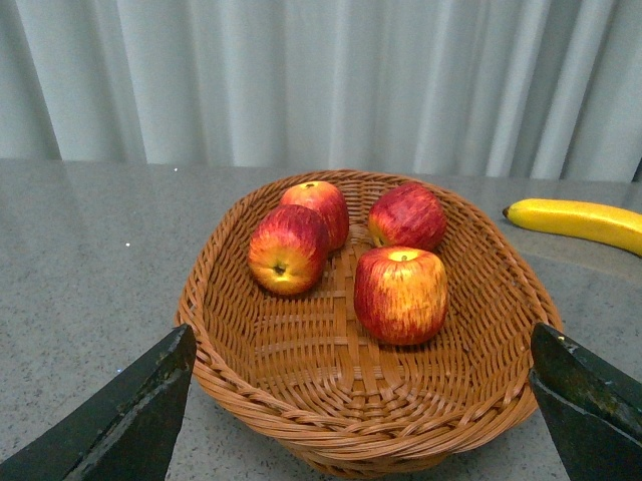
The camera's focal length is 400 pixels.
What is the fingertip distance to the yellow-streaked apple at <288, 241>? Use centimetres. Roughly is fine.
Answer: 21 cm
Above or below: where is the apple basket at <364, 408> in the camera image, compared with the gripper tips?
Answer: below
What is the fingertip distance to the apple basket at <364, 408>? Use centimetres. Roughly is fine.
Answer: 17 cm
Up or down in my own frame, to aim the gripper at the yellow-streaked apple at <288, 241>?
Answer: down
